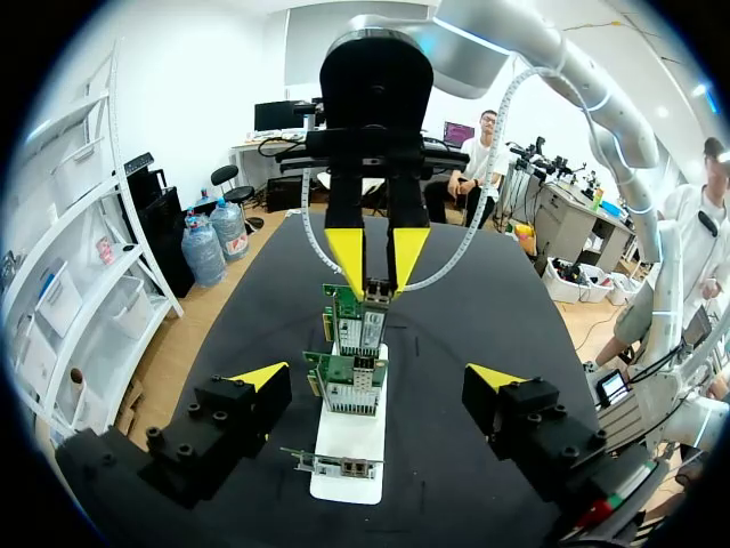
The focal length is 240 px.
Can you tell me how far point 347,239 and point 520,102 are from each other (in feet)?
10.75

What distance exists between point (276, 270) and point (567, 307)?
81.85 inches

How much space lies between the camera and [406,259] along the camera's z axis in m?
0.15

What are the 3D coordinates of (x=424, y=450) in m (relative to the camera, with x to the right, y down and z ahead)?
(0.059, 0.207, 0.233)

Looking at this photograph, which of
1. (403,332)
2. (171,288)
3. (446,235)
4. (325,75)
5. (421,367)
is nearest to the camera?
(325,75)

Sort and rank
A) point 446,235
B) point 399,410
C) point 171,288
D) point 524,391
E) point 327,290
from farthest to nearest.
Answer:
point 171,288 → point 446,235 → point 399,410 → point 327,290 → point 524,391

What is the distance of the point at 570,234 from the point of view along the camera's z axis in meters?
1.44

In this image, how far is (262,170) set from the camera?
2740 mm

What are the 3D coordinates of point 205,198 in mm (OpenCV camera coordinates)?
(-1492, -711, 1628)

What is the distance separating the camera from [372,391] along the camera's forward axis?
7.97 inches

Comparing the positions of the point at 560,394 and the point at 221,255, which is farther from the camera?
the point at 221,255

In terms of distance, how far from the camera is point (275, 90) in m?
2.28

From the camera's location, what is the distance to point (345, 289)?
229mm

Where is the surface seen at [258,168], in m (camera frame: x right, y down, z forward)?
(-1.542, -1.449, 2.629)

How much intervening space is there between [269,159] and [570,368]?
3544mm

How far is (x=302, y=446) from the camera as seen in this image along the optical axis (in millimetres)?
226

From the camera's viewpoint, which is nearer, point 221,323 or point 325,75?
point 325,75

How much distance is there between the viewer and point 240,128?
200.5cm

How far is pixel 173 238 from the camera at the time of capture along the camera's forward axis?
1157 millimetres

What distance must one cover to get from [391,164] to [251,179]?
3.11 m

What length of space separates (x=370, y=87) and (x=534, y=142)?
3256 mm

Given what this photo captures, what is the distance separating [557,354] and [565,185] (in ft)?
7.75

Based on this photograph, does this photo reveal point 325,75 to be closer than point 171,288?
Yes
